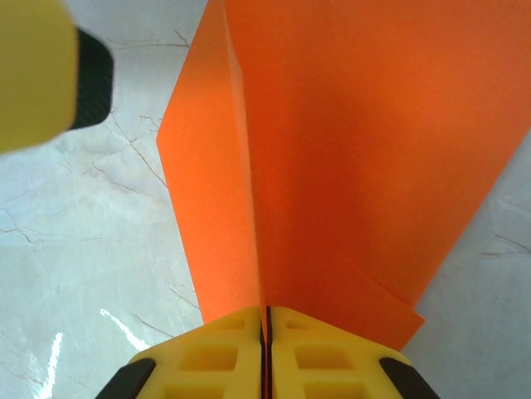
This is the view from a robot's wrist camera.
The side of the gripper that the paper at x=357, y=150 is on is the right.
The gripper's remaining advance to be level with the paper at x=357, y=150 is 13 millimetres.
